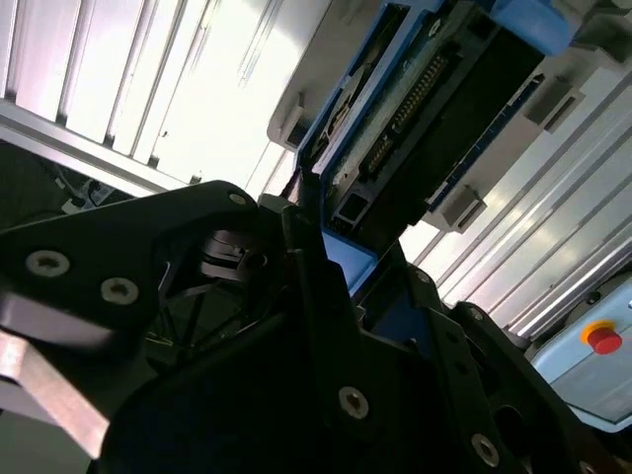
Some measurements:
**From where the camera sits, does the surface at 630,328 lie nearer than the disk at 444,118? Return a boolean.**
False

**what depth is the slatted table at 212,109 at
(in inches)**
13.0 inches.

**Give me the direct distance from the disk at 444,118 to the slatted table at 212,109. (in inches)**
10.3 inches.

**How much distance separates the camera from the surface at 593,306 in inches?**
16.4 inches.

**Please tell me the depth of the surface at 616,182 as seen from the camera. (in inches)**
14.7 inches.

**Would you say the surface at 69,379 sits under 1 inch away from the camera? Return a boolean.**
False

**Depth estimate for the surface at 528,215, please. (in inches)**
15.4 inches.

**At what distance from the camera does the surface at 290,61 appear in inches?**
12.2 inches.

